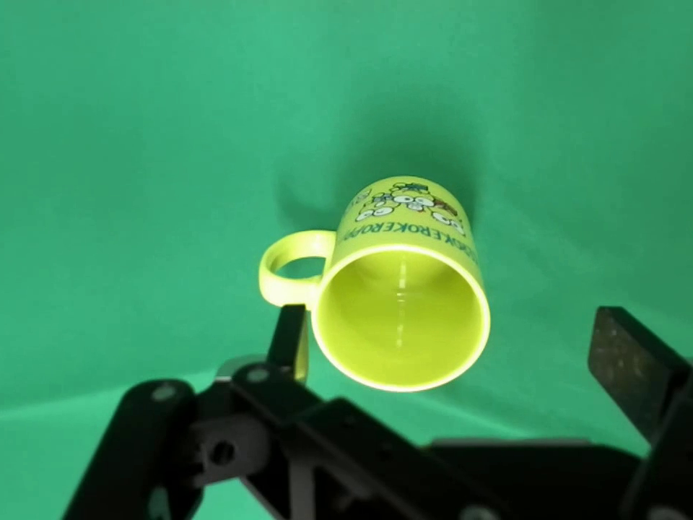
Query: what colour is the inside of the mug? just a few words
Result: bright yellow-green
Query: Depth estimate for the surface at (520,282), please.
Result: 34.3cm
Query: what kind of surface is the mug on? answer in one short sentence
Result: it's on a plain green surface.
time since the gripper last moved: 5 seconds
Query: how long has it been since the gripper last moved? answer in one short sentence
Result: it's been 5 seconds since the gripper last moved.
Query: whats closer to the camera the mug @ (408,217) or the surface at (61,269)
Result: the mug @ (408,217)
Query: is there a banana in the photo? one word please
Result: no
